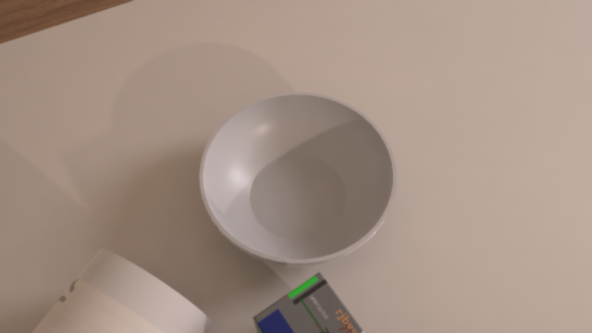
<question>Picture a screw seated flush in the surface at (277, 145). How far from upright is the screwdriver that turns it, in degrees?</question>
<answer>35 degrees</answer>
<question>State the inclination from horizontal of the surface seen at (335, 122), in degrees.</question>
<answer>59 degrees</answer>
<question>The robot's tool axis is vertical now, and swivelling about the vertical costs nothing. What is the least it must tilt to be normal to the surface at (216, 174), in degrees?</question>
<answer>58 degrees</answer>
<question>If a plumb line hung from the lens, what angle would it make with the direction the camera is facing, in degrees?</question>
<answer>31 degrees</answer>
